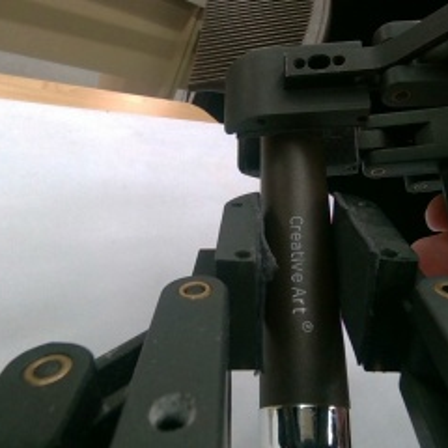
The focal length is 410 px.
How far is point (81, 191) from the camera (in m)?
0.264
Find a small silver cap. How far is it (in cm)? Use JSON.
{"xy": [301, 424], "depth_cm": 7.8}
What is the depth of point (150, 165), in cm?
33.2
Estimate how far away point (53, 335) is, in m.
0.172
